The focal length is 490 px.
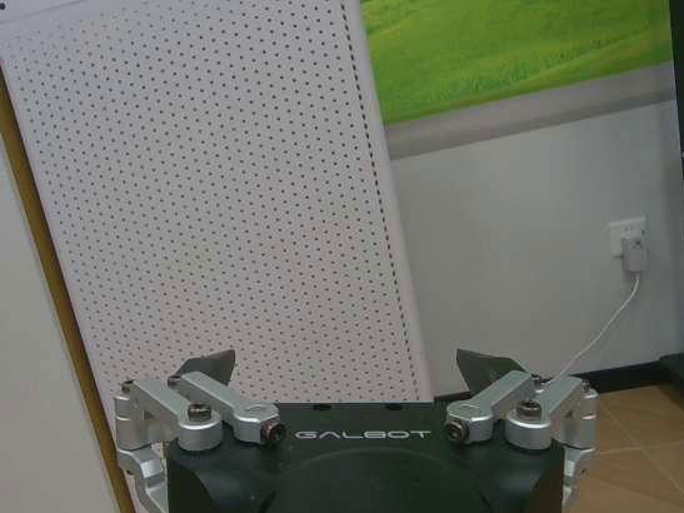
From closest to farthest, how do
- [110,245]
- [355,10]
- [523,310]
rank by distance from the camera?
1. [355,10]
2. [110,245]
3. [523,310]

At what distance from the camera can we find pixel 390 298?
0.755 metres

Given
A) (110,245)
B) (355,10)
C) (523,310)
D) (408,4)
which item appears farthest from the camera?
(523,310)

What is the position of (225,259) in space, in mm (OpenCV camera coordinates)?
(-179, 5, 754)

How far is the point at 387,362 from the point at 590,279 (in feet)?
2.352

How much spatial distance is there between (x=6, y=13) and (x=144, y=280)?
43.8 cm

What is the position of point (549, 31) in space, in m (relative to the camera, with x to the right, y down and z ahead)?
(0.469, -0.509, 1.118)

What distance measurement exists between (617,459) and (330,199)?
0.832m

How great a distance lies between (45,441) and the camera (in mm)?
824

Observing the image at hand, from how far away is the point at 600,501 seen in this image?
0.946 meters

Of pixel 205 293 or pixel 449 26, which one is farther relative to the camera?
pixel 449 26

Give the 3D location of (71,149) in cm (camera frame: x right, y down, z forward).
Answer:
(-41.1, -16.3, 72.7)

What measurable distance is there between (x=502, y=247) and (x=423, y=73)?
45.9 cm

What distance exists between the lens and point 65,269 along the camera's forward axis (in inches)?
30.32

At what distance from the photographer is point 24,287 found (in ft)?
2.517

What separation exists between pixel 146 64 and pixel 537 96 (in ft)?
2.846

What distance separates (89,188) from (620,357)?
126.6 cm

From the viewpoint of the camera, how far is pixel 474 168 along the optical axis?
1188 millimetres

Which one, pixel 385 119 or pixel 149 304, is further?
pixel 385 119

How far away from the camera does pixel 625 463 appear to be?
1028 mm

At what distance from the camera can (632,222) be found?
119.6cm

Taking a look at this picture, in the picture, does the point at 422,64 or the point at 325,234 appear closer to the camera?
the point at 325,234

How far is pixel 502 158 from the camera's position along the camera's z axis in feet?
3.874
